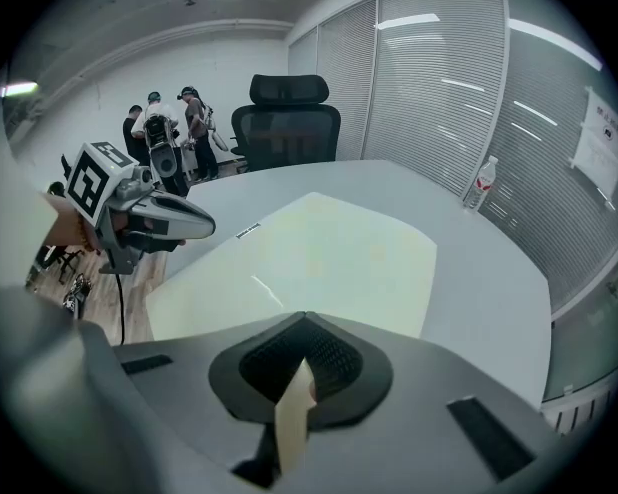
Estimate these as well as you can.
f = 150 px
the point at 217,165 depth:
2.694 m.
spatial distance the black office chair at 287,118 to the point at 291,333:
0.782 m.
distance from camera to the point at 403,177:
0.568 m.
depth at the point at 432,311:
0.184 m.
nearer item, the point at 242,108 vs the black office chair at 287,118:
The point at 242,108.
